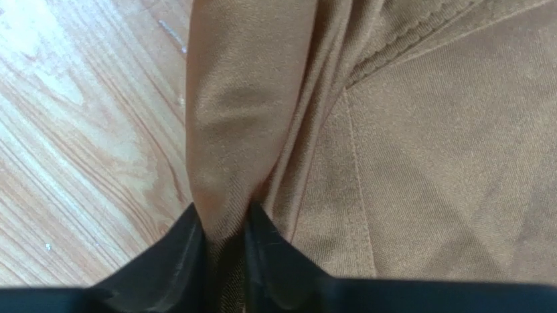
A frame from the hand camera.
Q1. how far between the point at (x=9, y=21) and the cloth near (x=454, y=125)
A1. 15.2 centimeters.

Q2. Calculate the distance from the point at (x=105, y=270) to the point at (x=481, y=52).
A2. 15.3 centimeters.

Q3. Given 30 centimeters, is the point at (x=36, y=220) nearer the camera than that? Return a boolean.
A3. True

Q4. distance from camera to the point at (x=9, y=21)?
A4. 12.0 centimeters.

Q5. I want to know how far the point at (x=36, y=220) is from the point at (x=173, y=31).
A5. 8.0 centimeters.

